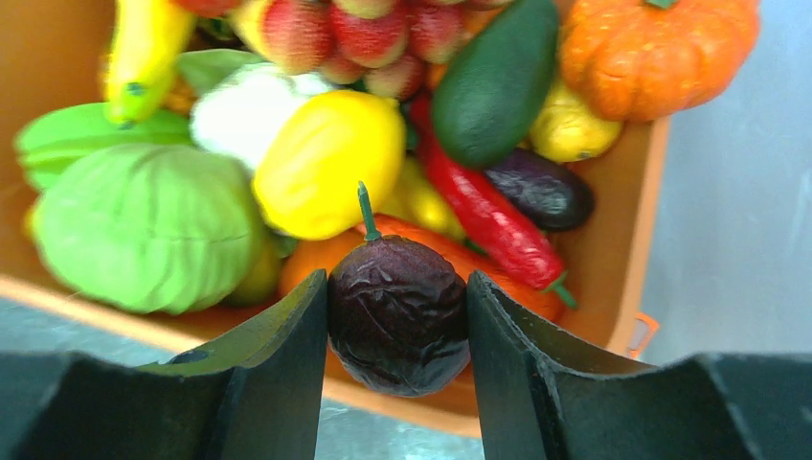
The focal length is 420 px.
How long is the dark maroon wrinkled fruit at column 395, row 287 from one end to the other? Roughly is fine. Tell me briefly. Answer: 0.05 m or so.
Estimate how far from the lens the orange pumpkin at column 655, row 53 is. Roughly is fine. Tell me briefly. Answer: Somewhere near 0.17 m.
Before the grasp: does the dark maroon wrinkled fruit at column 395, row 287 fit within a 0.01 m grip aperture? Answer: nope
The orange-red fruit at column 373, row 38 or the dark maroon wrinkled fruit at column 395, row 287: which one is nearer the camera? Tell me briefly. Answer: The dark maroon wrinkled fruit, I think.
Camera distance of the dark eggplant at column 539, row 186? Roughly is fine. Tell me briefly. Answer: I'd say 0.24 m.
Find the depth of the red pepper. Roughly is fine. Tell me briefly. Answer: 0.23 m, roughly.
